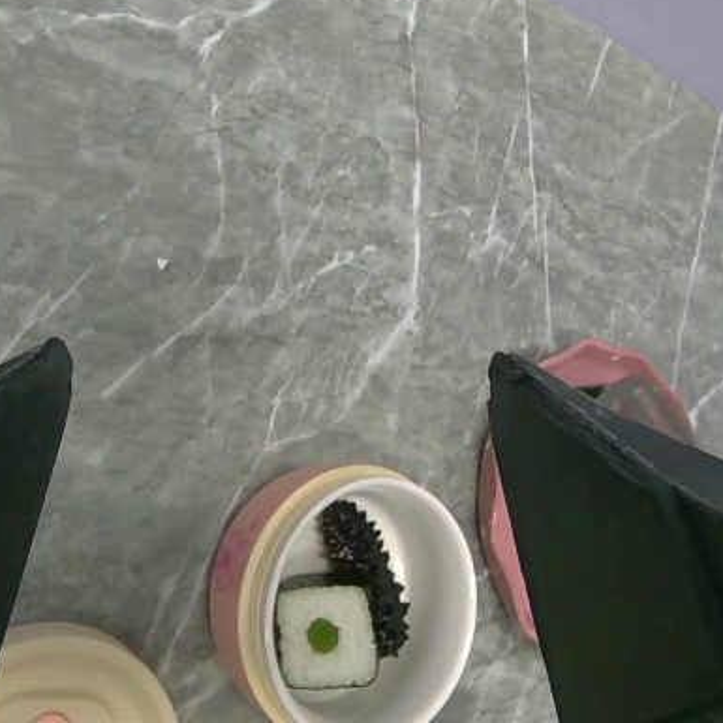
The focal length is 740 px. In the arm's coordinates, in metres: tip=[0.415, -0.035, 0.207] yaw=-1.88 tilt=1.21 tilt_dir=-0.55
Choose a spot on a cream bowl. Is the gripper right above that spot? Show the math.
Cream bowl: pixel (444, 566)
Where the gripper would land: (53, 415)
Offset right in the picture ≈ 0.173 m
Offset up in the picture ≈ -0.064 m
Picture right, in the arm's axes = (cos(yaw), sin(yaw)) = (cos(-1.88), sin(-1.88)) = (-0.304, -0.953)
Picture up, in the arm's axes = (-sin(yaw), cos(yaw)) = (0.953, -0.304)
Move = offset right × picture right + offset up × picture up = 0.173 × (-0.304, -0.953) + (-0.064) × (0.953, -0.304) = (-0.114, -0.145) m
Goal = tip + move = (0.415, -0.035) + (-0.114, -0.145) = (0.301, -0.180) m
Distance to move = √((-0.114)² + (-0.145)²) = 0.184 m
Lined up (within 0.02 m)? 0.184 ≥ 0.02, so no
